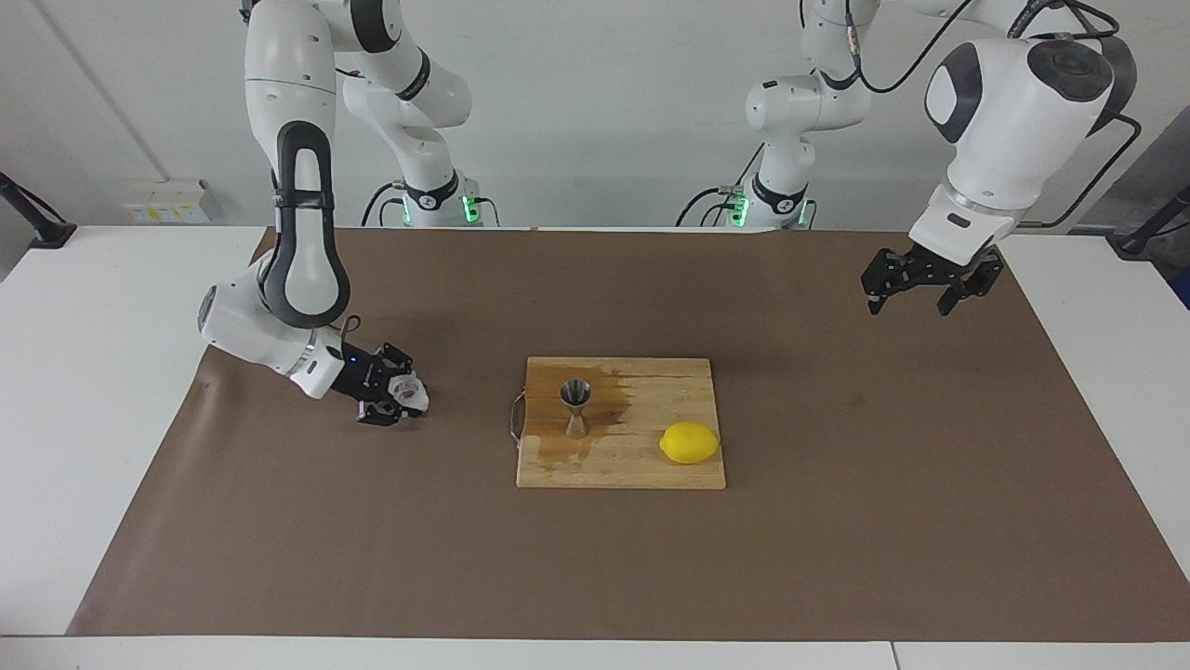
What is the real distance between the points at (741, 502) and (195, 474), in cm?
86.5
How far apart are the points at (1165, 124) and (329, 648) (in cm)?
261.5
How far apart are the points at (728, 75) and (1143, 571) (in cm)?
140.7
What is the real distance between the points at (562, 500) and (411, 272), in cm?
57.7
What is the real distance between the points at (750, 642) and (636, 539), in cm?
20.4
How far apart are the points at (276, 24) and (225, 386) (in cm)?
60.8
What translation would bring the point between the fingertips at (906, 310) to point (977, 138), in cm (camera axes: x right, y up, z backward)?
-4.9, 15.6, 21.5
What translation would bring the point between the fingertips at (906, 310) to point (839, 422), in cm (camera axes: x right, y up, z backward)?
-0.2, -18.2, -20.7
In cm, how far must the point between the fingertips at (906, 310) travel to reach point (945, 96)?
28.2
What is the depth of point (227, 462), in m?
0.92
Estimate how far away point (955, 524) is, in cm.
87.9
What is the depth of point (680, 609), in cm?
80.3
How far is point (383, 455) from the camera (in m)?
0.93
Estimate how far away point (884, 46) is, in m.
1.56
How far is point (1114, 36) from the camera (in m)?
0.56
